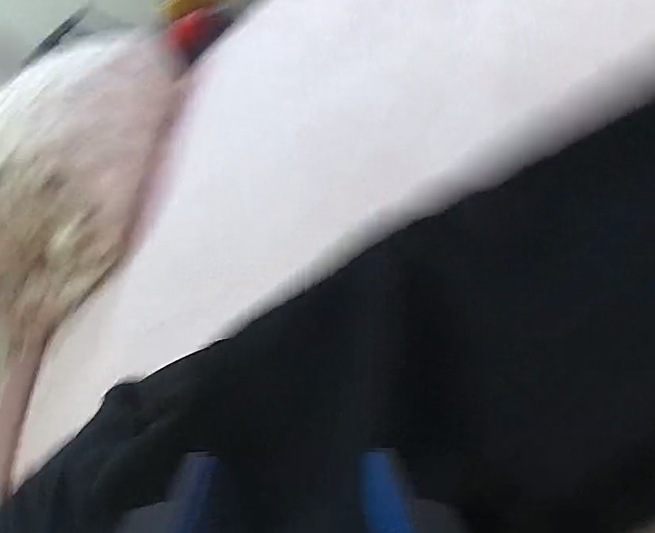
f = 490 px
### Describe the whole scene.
A large piece of black fabric lies across a pale, pinkish-white surface, with two blue-tipped gripper fingers at the bottom edge. A blurry whitish and tan object is on the left, and some small red, yellow and dark things are in the background at the top. The view is tilted and blurred.

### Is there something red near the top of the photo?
Yes, a small blurry red thing is visible near the top, toward the left.

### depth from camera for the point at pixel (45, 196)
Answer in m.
0.609 m

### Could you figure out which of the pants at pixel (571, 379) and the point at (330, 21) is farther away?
the point at (330, 21)

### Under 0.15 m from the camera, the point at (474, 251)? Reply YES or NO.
NO

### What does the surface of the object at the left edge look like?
It has a mottled pattern, whitish at the top with blurry tan and brown patches lower down.

